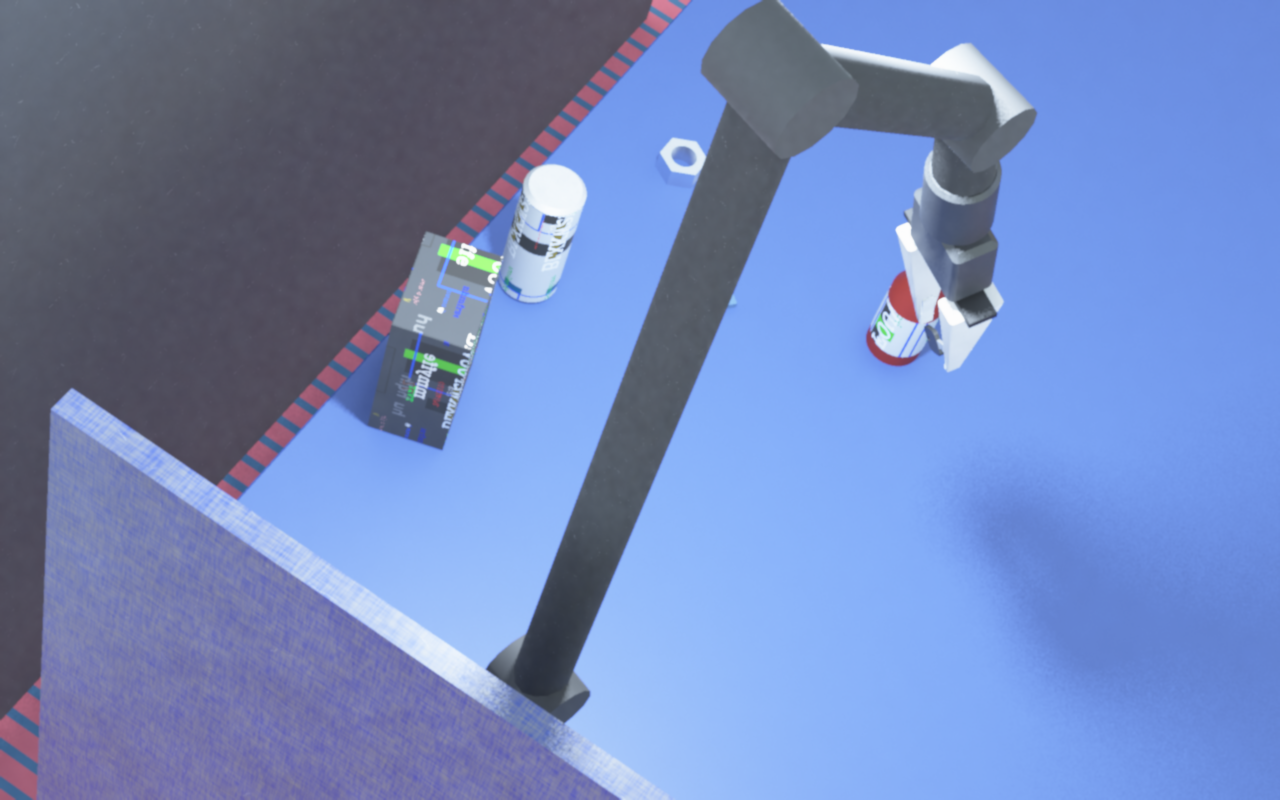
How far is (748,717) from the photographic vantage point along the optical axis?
196.8cm

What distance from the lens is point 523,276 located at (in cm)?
210.6

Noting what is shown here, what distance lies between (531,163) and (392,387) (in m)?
1.492

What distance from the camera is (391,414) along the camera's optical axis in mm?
2014

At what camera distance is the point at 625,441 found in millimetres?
1457

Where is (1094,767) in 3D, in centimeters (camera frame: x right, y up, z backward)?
(36.9, -29.9, -201.2)

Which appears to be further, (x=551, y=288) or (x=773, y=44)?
(x=551, y=288)

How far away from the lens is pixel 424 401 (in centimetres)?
198.8

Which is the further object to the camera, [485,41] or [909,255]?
[485,41]

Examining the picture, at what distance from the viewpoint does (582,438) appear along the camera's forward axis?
2.076 m

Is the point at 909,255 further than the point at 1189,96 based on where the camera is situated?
No

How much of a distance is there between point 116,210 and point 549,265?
1.420 ft

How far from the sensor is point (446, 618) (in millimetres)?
1957

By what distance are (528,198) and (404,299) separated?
165mm

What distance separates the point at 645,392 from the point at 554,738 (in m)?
0.221

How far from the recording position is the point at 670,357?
1.378 metres

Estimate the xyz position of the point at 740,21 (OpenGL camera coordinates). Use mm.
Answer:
(48, 182, -1192)
